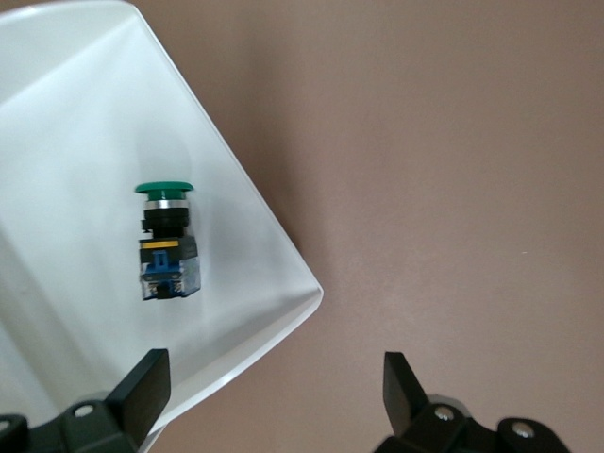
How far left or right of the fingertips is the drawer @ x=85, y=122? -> It's 152 mm left.
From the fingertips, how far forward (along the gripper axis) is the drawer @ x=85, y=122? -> Looks like 123 mm.
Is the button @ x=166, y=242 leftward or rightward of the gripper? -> My answer: left.
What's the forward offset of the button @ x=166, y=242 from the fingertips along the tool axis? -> It's 75 mm.
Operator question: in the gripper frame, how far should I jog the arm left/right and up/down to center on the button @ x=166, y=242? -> It's 77 mm left and 42 mm up.
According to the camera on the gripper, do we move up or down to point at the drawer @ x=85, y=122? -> The answer is up.
